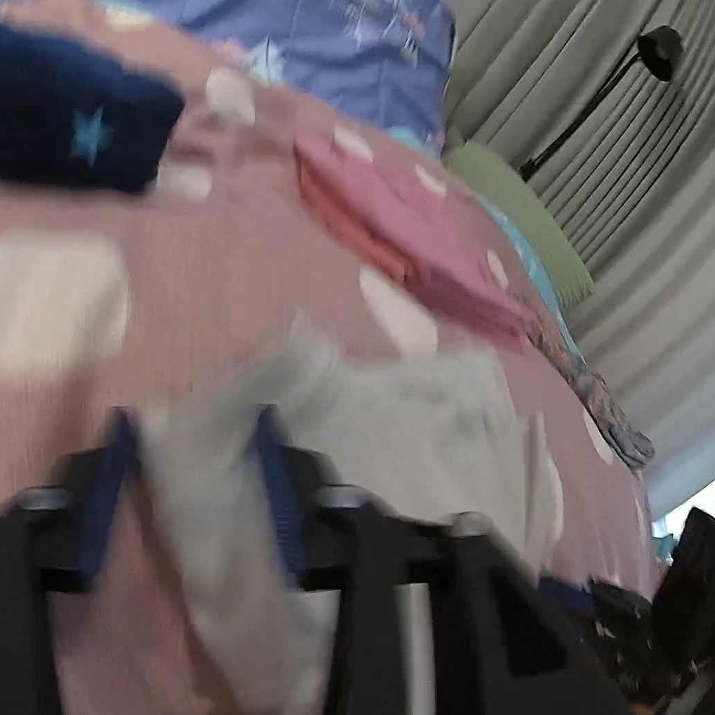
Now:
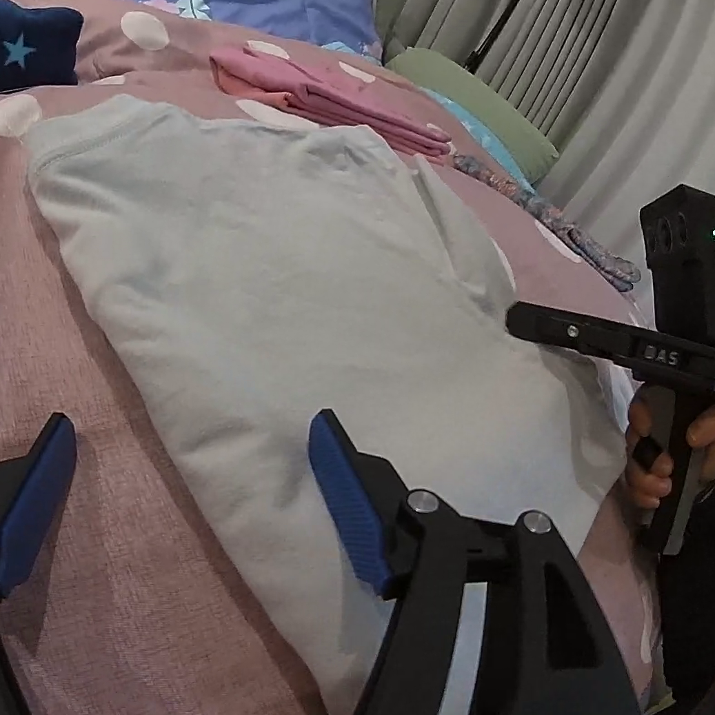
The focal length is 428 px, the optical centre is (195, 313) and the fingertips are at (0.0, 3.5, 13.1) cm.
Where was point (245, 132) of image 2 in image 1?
[398, 395]
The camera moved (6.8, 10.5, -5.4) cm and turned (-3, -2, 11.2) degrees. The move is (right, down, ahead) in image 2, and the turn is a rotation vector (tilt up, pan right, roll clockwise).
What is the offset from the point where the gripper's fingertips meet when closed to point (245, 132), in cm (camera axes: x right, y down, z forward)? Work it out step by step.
Match in image 1: (398, 395)
Lens distortion: too large to triangulate
Depth ≈ 20.4 cm
Right of the camera ≈ 2.6 cm
Down from the camera ≈ -9.3 cm
From the fingertips = (right, down, depth) - fingertips = (2.6, -9.3, 20.4) - (0.0, 3.5, 13.1) = (2.6, -12.8, 7.3) cm
Between the fingers? no
